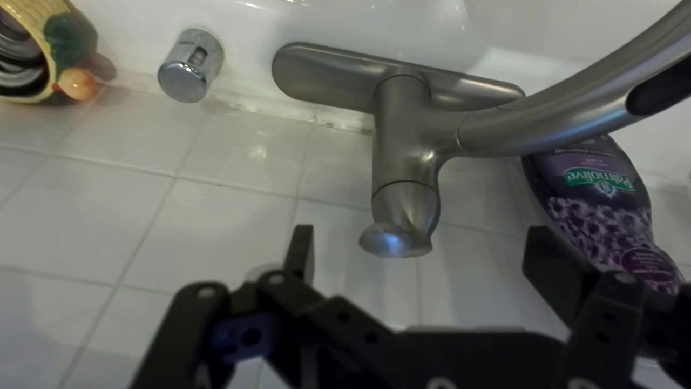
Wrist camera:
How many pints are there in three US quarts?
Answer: There are six US pints in three US quarts.
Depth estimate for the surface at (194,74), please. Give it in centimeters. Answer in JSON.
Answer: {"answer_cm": 33.0}
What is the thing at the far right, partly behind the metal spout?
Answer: It is a dark purple Palmolive bottle.
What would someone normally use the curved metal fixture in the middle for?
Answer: It is normally used to turn on and direct running water at a sink.
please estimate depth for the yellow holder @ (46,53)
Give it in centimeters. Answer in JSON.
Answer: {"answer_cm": 32.5}
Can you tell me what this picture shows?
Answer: A brushed-metal faucet stands by a white sink and pale tiles, with a purple Palmolive bottle, a small chrome cap and a yellow container nearby, and black gripper parts along the bottom.
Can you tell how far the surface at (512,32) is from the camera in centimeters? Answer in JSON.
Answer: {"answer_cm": 35.9}
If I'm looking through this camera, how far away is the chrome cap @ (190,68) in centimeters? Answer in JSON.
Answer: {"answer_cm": 32.9}
